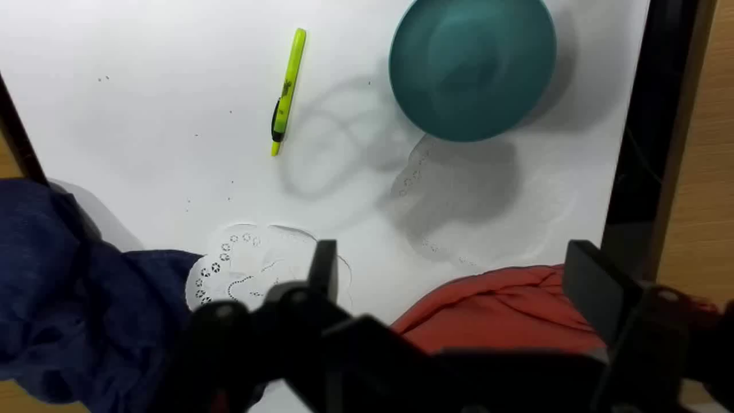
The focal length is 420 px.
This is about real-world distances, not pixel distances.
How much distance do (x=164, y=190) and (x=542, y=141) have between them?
0.516 meters

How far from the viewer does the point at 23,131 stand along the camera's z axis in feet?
1.787

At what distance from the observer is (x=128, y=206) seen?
1.939 ft

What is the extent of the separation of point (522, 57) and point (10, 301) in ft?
2.172

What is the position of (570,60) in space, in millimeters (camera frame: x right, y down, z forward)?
(240, -178, 507)

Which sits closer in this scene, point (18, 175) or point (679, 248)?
point (18, 175)

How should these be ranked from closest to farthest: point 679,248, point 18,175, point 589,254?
1. point 589,254
2. point 18,175
3. point 679,248

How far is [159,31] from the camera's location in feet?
1.616

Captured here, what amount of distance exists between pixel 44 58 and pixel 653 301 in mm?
641

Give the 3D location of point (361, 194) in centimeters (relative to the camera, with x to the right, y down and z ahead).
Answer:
(-1.3, -2.0, 58.7)

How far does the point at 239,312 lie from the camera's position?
0.351 feet

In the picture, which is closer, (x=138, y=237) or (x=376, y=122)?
(x=376, y=122)

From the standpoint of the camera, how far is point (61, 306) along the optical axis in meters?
0.541

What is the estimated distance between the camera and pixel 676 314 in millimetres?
107

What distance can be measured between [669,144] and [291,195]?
522mm

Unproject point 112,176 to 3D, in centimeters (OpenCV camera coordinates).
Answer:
(-35.1, -4.3, 57.2)

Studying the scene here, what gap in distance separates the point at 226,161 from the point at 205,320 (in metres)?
0.494

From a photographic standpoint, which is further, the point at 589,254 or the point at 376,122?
the point at 376,122

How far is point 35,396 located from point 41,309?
16.3cm

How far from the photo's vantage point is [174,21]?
1.600 ft

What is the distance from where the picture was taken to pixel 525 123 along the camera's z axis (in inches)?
21.36

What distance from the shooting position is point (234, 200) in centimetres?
58.9

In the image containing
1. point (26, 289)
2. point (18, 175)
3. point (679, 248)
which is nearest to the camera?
point (26, 289)
